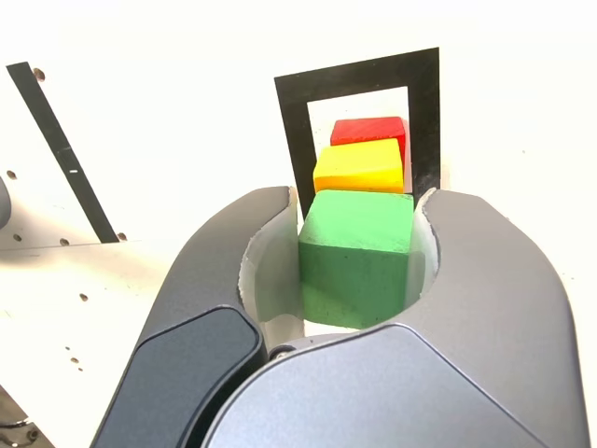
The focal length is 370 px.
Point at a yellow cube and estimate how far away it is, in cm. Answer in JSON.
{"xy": [367, 165], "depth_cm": 16.7}
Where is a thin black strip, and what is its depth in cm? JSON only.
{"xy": [21, 74], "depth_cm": 25.8}
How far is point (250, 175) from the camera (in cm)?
26.4
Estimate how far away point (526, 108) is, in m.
0.209
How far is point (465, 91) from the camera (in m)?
0.210
